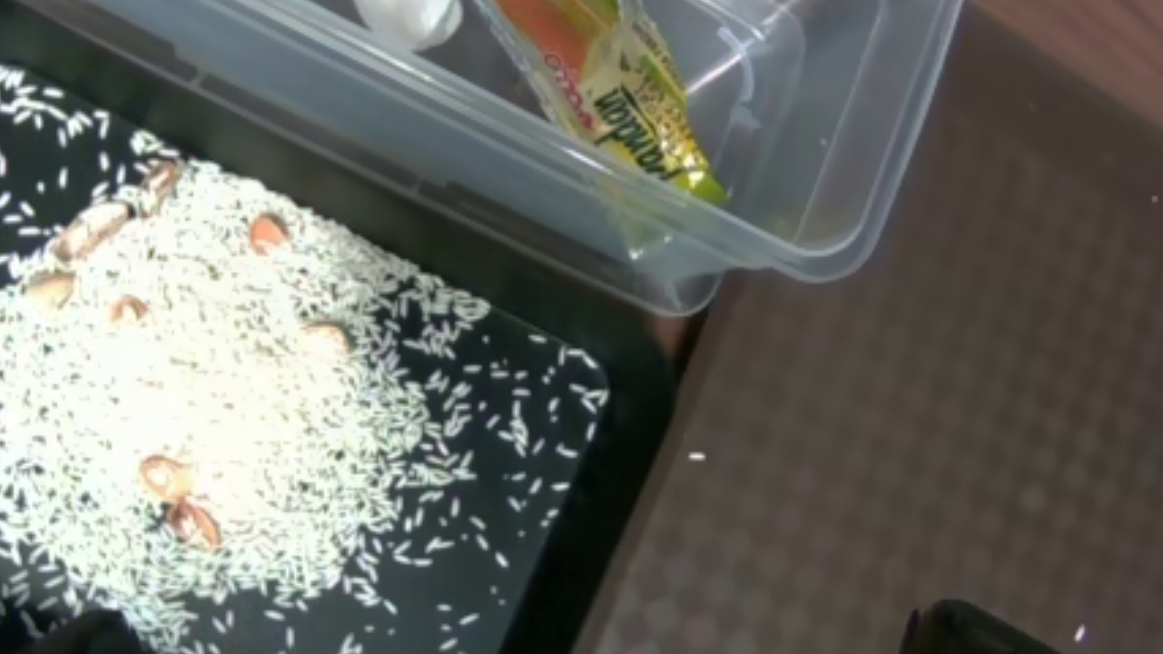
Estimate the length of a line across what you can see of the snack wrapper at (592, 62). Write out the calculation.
True size ~ 5.1 cm
Endpoints: (537, 96), (653, 25)
Size in pixels = sqrt((653 - 537)**2 + (96 - 25)**2) = 136 px
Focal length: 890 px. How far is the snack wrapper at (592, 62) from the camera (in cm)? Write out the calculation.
Depth = focal length * true size / size in pixels = 890 * 5.1 / 136 = 33.4 cm
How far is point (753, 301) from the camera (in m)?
0.355
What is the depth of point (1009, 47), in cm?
39.4
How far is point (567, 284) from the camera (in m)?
0.329
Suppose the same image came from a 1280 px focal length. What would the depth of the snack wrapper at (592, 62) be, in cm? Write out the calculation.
Depth = focal length * true size / size in pixels = 1280 * 5.1 / 136 = 48.0 cm
